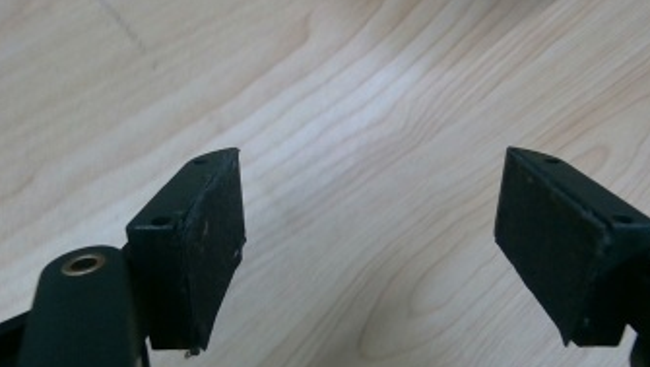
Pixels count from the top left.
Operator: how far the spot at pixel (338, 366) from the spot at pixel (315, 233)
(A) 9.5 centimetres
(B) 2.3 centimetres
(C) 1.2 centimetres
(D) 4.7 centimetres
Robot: D
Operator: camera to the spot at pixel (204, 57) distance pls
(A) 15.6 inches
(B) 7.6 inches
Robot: B
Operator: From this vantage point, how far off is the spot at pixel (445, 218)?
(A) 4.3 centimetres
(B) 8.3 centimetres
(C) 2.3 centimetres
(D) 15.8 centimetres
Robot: D
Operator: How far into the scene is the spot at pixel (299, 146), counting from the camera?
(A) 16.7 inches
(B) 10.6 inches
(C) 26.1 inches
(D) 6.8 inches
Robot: D
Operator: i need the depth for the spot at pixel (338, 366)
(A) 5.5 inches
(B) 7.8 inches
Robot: A
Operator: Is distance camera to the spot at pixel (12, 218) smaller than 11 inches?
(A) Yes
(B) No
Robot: A
